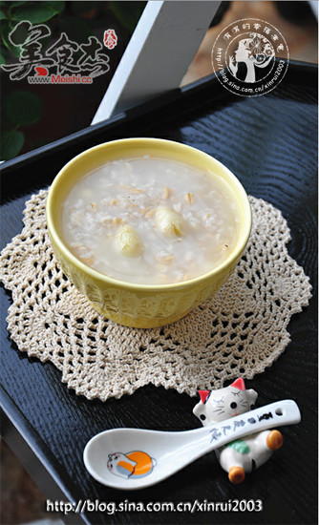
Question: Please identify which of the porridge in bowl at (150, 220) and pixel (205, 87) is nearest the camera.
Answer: The porridge in bowl at (150, 220) is the nearer one.

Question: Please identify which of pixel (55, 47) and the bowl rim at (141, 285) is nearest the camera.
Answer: The bowl rim at (141, 285) is the nearer one.

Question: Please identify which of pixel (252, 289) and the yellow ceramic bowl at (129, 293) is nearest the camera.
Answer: The yellow ceramic bowl at (129, 293) is the nearer one.

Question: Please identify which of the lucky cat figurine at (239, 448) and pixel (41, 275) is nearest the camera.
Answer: The lucky cat figurine at (239, 448) is the nearer one.

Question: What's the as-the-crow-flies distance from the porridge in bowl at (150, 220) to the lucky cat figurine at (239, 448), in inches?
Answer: 5.7 in

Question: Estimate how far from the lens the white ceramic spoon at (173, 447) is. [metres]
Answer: Looks like 0.506 m.

